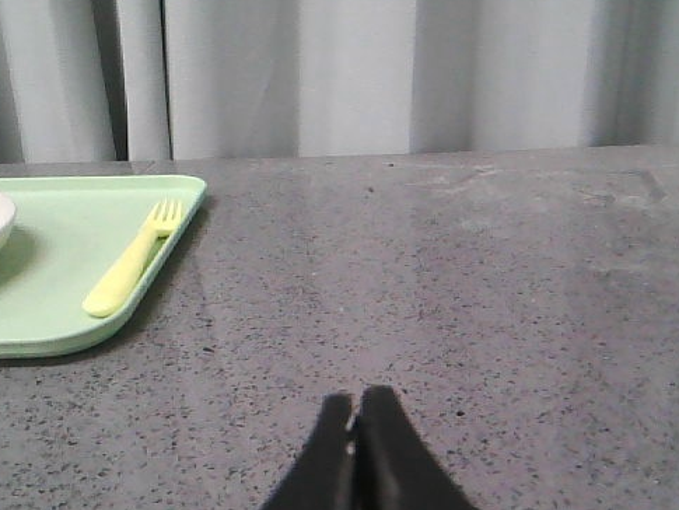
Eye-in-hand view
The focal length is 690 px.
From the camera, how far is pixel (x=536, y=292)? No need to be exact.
Roughly 0.38 meters.
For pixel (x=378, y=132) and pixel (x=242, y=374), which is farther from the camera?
Pixel (x=378, y=132).
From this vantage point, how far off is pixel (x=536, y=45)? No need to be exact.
Roughly 0.64 meters.
